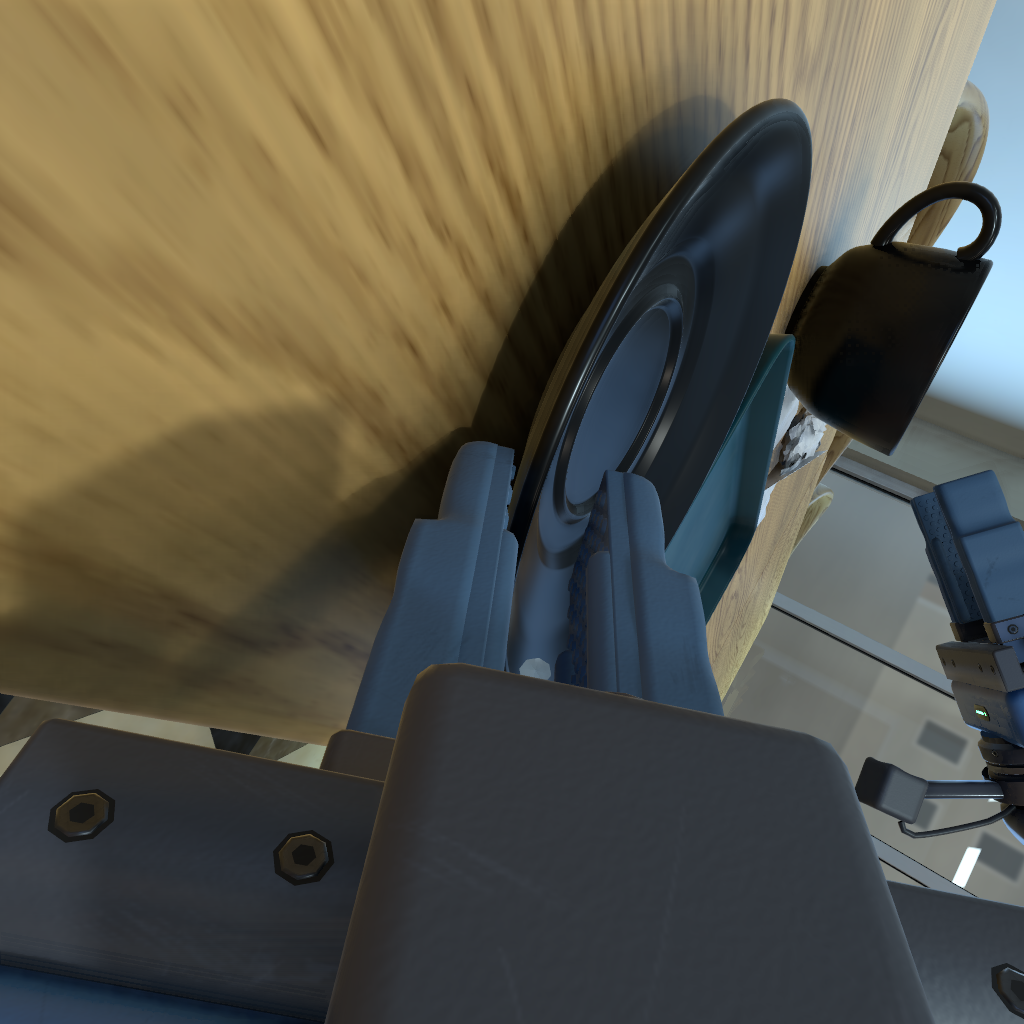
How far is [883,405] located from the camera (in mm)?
385

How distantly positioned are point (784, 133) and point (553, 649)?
0.14 meters

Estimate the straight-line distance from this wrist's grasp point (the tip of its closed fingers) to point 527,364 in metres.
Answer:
0.03

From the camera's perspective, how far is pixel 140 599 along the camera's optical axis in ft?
0.33

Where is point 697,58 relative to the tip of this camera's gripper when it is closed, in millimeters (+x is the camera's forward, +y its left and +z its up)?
(14, -34, 98)

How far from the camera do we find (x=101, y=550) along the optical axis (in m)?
0.09

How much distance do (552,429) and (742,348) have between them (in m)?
0.14

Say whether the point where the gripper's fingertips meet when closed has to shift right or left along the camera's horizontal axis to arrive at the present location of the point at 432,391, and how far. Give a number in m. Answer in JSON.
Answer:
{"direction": "left", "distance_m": 0.020}

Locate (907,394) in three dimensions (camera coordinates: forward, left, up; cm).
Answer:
(37.5, -18.5, 5.5)

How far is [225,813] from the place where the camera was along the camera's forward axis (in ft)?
0.22

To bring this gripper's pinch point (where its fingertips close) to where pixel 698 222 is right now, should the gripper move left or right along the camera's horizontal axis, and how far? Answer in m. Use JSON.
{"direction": "right", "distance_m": 0.037}

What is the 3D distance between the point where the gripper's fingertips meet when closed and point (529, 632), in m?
0.06

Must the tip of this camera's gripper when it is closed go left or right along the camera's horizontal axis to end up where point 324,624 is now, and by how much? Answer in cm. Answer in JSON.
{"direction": "left", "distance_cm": 4.0}

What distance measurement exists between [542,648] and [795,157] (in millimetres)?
140

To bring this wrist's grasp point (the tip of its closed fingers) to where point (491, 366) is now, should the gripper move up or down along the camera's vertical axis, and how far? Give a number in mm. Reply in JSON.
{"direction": "up", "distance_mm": 29}

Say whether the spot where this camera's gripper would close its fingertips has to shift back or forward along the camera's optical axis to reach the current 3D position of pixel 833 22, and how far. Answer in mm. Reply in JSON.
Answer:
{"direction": "forward", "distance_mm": 88}

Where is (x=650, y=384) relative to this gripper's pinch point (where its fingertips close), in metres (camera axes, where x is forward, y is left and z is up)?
(0.073, -0.034, 0.038)

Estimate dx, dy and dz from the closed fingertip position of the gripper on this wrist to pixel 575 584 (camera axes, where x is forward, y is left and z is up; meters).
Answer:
(-0.003, -0.006, -0.013)

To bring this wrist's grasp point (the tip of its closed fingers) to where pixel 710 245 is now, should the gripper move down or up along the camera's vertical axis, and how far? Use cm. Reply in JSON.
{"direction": "up", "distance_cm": 7.0}

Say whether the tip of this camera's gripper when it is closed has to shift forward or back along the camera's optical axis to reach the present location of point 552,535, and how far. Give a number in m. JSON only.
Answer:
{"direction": "forward", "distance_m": 0.056}
